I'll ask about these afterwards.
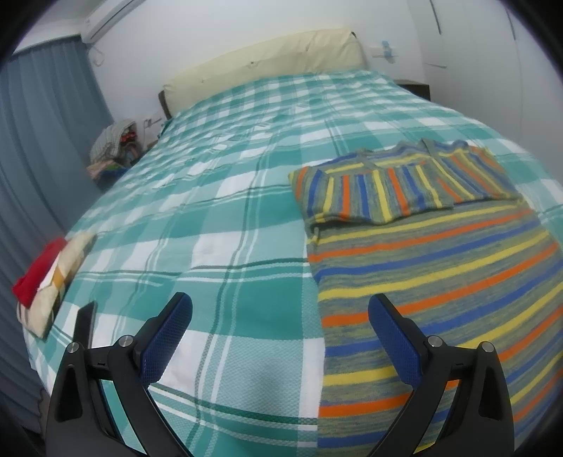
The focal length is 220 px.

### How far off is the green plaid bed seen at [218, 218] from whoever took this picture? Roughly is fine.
345 millimeters

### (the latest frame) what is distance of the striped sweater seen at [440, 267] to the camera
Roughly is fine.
169 millimeters

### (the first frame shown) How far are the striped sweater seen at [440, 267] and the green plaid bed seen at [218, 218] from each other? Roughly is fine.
318 millimeters

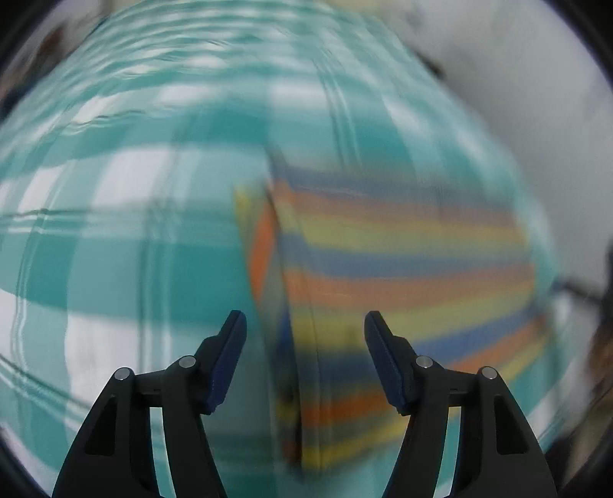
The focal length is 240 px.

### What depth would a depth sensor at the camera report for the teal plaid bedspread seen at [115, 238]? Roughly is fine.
144 millimeters

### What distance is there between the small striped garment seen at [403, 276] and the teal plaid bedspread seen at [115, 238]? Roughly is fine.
239 millimeters

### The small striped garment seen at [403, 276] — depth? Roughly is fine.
185 millimeters

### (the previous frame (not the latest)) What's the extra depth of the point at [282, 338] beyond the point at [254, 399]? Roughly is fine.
40 millimeters

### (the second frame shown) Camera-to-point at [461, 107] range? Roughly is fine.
491 millimeters

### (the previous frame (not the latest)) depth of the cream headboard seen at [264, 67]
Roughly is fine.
1193 millimeters

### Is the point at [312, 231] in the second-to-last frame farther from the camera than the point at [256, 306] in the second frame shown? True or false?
true

